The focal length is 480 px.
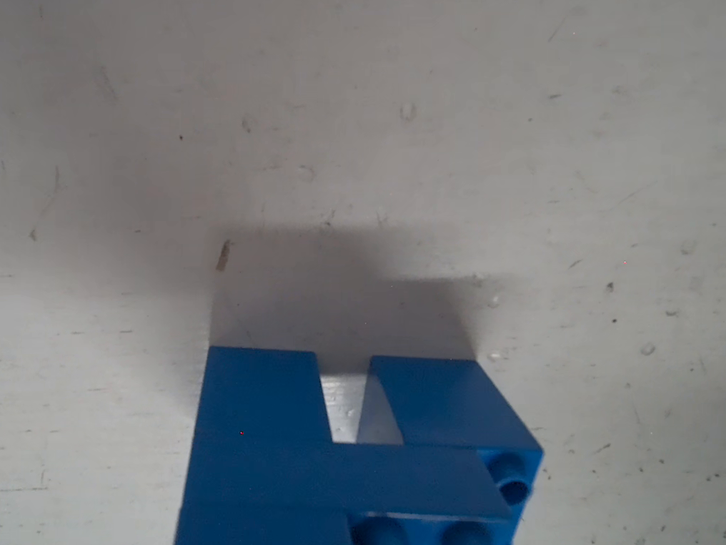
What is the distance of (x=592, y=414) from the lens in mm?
165

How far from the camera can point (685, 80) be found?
0.13 metres

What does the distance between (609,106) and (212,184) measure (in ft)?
0.31

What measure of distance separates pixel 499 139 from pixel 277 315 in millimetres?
68

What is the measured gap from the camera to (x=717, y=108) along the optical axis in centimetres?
13.7

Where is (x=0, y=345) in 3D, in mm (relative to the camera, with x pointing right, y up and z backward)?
(-105, -19, -119)

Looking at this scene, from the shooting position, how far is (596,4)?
123 mm

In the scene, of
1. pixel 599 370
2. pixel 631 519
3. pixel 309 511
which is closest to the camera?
pixel 309 511

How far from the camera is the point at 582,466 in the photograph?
0.17 metres

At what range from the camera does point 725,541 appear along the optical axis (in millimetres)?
197

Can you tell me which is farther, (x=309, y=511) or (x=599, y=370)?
(x=599, y=370)

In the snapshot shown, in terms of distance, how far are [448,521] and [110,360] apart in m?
0.10

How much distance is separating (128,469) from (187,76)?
0.374 ft

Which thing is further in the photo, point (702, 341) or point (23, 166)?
point (702, 341)

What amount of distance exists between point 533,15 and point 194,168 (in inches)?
3.19

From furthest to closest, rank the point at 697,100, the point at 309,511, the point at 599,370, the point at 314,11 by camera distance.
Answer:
1. the point at 599,370
2. the point at 697,100
3. the point at 314,11
4. the point at 309,511

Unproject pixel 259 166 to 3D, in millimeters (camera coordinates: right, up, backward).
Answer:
(-26, 24, -119)

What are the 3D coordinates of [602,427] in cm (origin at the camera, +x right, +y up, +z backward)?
(7.1, -4.6, -16.7)

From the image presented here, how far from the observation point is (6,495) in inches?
5.33

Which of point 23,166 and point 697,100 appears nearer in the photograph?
point 23,166

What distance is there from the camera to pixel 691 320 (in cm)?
15.8

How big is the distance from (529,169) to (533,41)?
0.086 feet

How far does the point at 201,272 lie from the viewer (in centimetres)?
12.5
